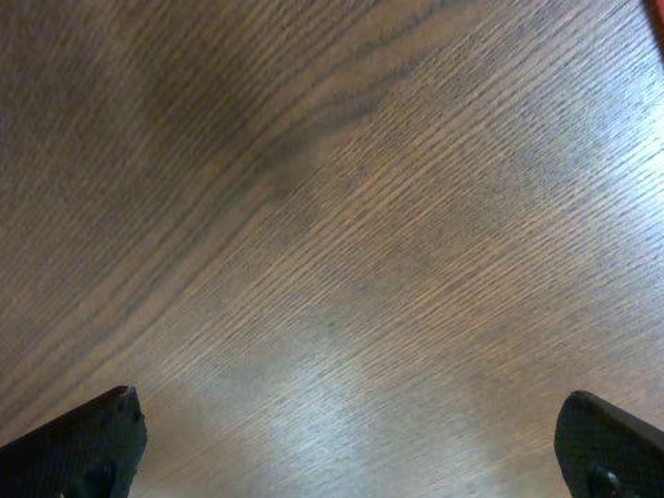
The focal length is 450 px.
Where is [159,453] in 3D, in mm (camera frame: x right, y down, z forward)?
(-97, 115, 257)

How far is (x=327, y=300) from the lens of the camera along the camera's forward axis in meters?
0.188

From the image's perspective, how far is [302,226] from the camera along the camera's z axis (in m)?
0.171

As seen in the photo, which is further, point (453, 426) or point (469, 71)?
point (453, 426)

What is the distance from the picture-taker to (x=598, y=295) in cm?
17.3

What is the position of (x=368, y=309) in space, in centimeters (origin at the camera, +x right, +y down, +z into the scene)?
(1.6, 2.5, 18.8)

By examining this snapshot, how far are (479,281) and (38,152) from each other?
0.568ft

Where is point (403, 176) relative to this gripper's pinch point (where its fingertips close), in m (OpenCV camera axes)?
(0.021, -0.060, 0.062)

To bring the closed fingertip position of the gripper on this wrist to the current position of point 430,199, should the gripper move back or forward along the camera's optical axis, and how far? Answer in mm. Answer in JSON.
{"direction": "forward", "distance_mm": 65}

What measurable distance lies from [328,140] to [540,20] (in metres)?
0.073

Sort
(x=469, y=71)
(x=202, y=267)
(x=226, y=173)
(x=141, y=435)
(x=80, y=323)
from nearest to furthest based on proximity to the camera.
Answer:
1. (x=141, y=435)
2. (x=469, y=71)
3. (x=226, y=173)
4. (x=202, y=267)
5. (x=80, y=323)

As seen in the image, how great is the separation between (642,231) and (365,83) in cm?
11.3

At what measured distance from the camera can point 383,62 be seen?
0.138 metres

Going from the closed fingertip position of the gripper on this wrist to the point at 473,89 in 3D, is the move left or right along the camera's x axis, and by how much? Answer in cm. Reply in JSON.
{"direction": "right", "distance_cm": 4.1}

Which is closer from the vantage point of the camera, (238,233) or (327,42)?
(327,42)

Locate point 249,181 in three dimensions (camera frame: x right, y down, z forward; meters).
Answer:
(-0.030, -0.024, 0.164)

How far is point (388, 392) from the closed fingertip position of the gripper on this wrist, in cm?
12.5

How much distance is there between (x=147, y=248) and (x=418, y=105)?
0.392ft

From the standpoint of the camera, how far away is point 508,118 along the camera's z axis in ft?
0.468

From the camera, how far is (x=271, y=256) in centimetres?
18.0

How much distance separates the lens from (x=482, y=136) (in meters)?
0.146

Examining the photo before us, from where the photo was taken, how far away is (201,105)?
0.152m

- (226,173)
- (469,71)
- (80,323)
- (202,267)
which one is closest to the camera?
(469,71)

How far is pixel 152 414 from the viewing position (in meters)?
0.239

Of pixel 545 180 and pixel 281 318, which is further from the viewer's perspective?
pixel 281 318

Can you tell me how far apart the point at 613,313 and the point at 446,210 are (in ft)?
0.276
